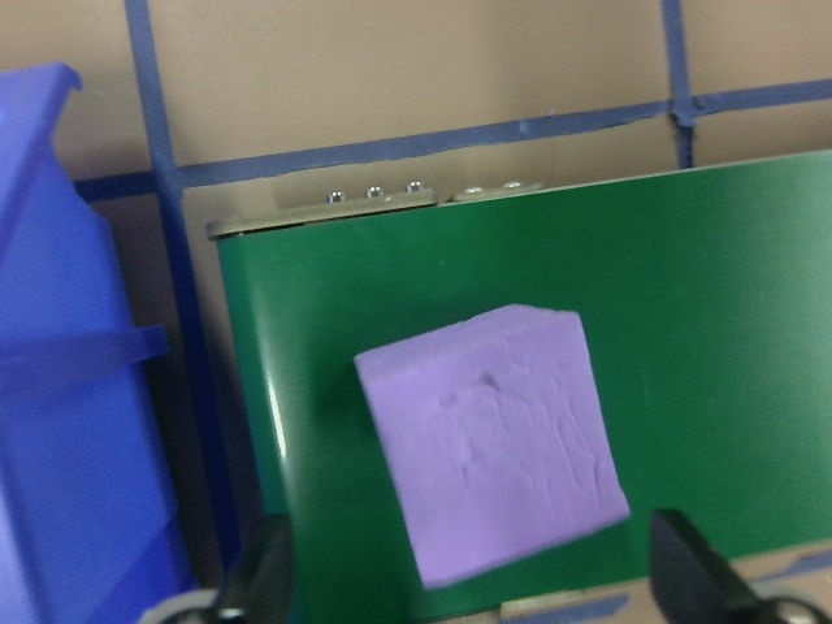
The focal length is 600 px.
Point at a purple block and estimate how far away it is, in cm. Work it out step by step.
Position in the image: (494, 436)
Edge pixels: (391, 471), (600, 407)
Size in the image = sqrt((600 - 391)^2 + (471 - 407)^2) = 219 px
Physical size: about 6.0 cm
Distance = focal length * physical size / size in the image = 600 * 6.0 / 219 = 16.4 cm
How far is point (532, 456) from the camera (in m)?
0.16
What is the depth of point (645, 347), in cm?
21.8
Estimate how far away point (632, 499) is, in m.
0.22
